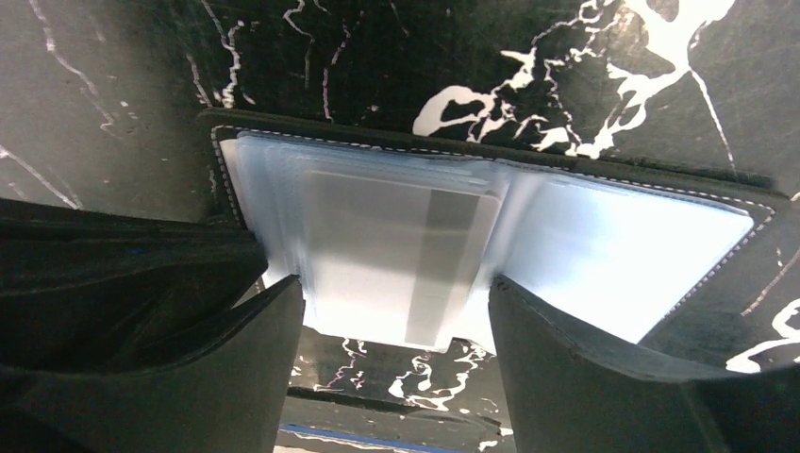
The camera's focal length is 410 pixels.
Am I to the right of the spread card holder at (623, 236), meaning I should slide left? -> Nope.
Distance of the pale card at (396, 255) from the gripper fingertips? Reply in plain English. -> About 0.017 m from the pale card at (396, 255).
